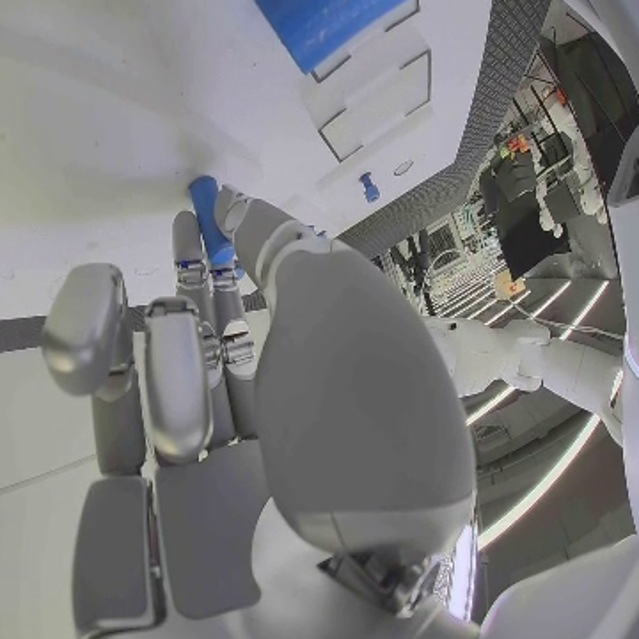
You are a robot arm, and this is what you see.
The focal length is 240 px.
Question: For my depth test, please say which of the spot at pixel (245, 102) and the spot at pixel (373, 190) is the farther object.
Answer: the spot at pixel (373, 190)

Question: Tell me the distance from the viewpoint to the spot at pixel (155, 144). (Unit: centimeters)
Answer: approx. 8.0 cm

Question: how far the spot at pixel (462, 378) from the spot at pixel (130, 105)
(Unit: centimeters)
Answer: approx. 46.1 cm

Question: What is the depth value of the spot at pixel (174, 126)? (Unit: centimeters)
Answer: approx. 8.0 cm

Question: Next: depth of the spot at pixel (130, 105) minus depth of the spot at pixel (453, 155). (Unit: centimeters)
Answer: approx. -19.9 cm

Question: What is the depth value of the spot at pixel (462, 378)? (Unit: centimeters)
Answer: approx. 36.4 cm

